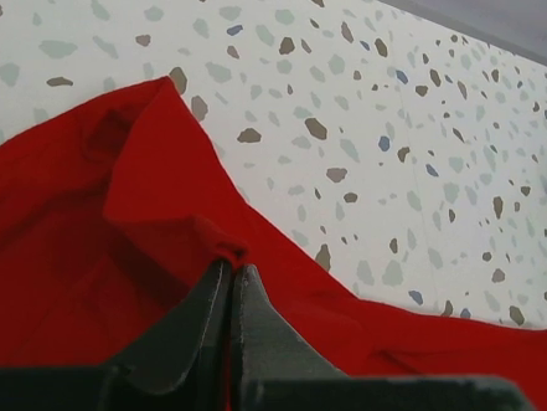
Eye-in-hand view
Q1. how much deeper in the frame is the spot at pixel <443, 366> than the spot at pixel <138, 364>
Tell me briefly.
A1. 11.3in.

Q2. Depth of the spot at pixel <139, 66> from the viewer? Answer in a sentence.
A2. I'd say 11.9in.

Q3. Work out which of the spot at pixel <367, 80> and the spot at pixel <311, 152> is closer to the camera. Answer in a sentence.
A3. It's the spot at pixel <311, 152>.

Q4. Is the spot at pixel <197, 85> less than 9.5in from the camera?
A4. no

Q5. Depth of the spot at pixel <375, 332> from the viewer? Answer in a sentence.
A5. It's roughly 13.0in from the lens.

